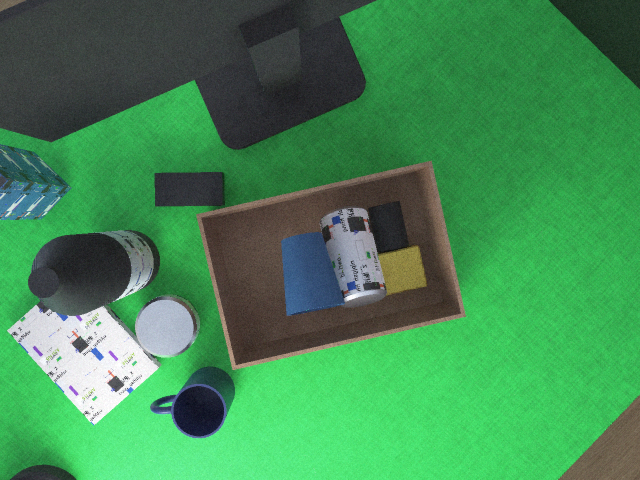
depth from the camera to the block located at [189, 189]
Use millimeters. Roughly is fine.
~947 mm
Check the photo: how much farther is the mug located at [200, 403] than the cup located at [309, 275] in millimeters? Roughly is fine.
~146 mm
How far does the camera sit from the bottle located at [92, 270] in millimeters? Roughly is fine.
~716 mm
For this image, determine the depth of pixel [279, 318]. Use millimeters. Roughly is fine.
~975 mm
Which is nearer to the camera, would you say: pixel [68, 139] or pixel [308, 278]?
pixel [308, 278]
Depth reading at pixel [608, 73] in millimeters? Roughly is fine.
~972 mm
